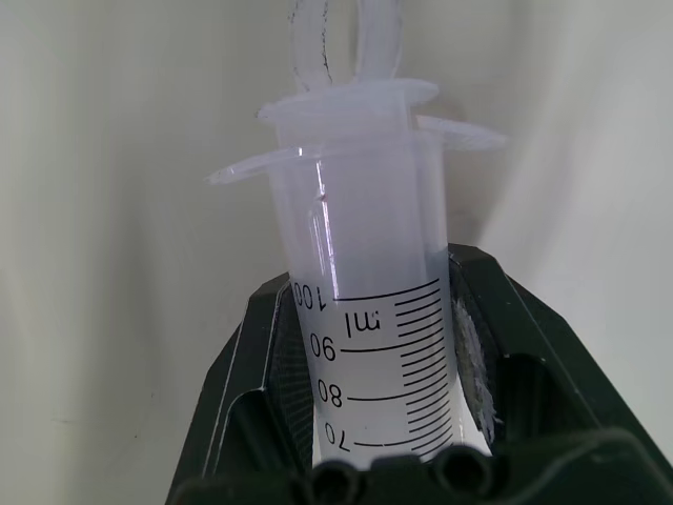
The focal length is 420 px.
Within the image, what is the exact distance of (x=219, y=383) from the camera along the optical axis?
0.065 m

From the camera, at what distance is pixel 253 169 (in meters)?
0.082

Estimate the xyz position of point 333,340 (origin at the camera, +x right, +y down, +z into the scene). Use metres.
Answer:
(0.001, 0.017, 0.079)

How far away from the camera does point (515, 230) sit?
0.101 metres

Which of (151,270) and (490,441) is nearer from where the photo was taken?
(490,441)

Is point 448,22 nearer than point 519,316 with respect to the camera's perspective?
No

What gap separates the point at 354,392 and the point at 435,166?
4.6 cm

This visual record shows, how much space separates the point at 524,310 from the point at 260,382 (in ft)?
0.140

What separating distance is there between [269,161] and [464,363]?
5.4 centimetres

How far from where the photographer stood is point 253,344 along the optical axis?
0.070 metres

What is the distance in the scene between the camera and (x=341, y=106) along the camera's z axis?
0.244ft

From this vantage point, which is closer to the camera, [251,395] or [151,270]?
[251,395]

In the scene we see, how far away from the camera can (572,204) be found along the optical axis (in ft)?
0.331

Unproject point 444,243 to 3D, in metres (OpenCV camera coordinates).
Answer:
(0.022, -0.002, 0.080)

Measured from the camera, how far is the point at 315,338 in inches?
3.18

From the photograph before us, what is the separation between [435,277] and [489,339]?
0.058ft

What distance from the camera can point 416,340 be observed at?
78 mm

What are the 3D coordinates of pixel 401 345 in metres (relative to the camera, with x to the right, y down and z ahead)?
(0.013, 0.017, 0.077)

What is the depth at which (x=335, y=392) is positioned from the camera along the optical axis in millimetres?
82

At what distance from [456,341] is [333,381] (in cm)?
2.6
